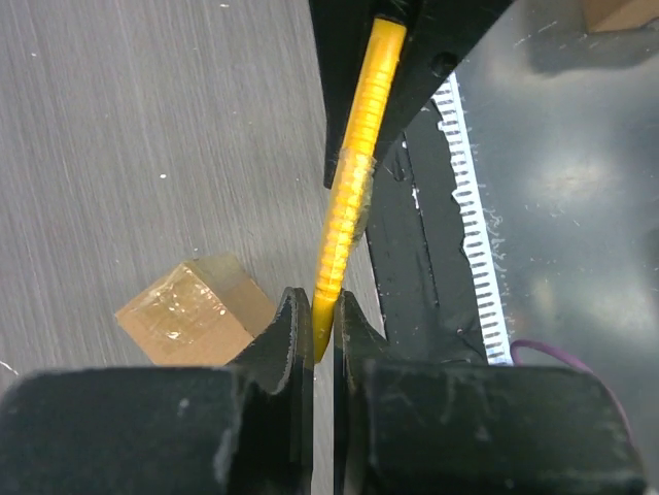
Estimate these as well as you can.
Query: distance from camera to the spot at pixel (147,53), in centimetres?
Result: Estimated at 40.7 cm.
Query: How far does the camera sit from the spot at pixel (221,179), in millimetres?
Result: About 412 mm from the camera.
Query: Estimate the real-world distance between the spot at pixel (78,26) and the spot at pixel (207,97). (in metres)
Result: Approximately 0.145 m.
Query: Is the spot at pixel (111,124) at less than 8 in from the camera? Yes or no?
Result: no
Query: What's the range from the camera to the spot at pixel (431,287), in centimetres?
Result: The spot at pixel (431,287) sits about 42.6 cm away.
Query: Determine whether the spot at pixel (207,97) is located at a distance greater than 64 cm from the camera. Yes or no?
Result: no
